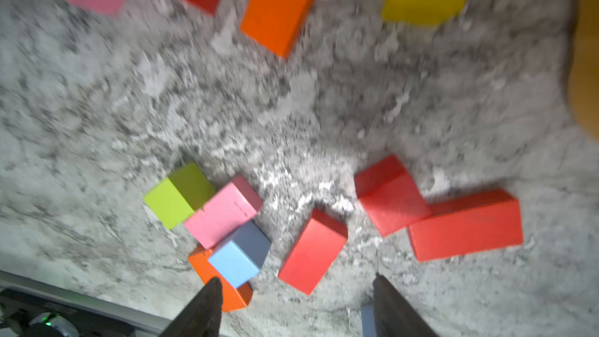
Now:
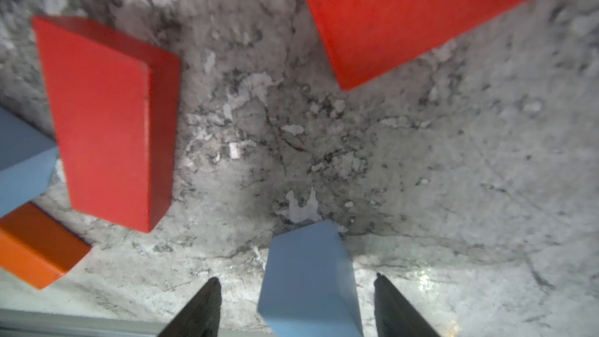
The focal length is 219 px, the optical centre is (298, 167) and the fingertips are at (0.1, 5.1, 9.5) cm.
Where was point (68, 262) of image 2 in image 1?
[247, 300]
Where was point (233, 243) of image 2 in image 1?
[337, 304]
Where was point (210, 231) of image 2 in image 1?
[327, 295]
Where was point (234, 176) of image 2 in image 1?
[351, 272]
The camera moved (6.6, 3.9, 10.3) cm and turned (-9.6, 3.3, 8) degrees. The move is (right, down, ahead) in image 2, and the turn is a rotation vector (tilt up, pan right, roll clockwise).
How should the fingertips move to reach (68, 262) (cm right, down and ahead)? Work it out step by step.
In image 1: (247, 300)
Lens distortion: small
Without the rotation = (247, 300) rotated by (9.6, -3.3, -8) degrees = (254, 261)
Parallax in x = 254 - 68 = 186 px
Pixels from centre = 254 - 298 = -44 px
Depth = (focal length * move right - pixels from centre * move ahead) / parallax = (219 * 6.6 - (-44) * 10.3) / 186 = (1445.4 - (-453.2)) / 186 = 1898.6 / 186 = 10.2 cm
Right of the camera ≈ -10.7 cm
Down from the camera ≈ 4.2 cm
From the fingertips = (right, down, depth) - fingertips = (-10.7, 4.2, 10.2) - (0.1, 5.1, 9.5) = (-10.8, -0.9, 0.7) cm
Between the fingers? no
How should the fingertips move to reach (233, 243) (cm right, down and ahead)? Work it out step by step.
In image 1: (337, 304)
Lens distortion: small
Without the rotation = (337, 304) rotated by (9.6, -3.3, -8) degrees = (336, 251)
Parallax in x = 336 - 233 = 103 px
Pixels from centre = 336 - 298 = 38 px
Depth = (focal length * move right - pixels from centre * move ahead) / parallax = (219 * 6.6 - 38 * 10.3) / 103 = (1445.4 - 391.4) / 103 = 1054 / 103 = 10.2 cm
Right of the camera ≈ -3.0 cm
Down from the camera ≈ 3.3 cm
From the fingertips = (right, down, depth) - fingertips = (-3.0, 3.3, 10.2) - (0.1, 5.1, 9.5) = (-3.1, -1.8, 0.7) cm
Between the fingers? maybe
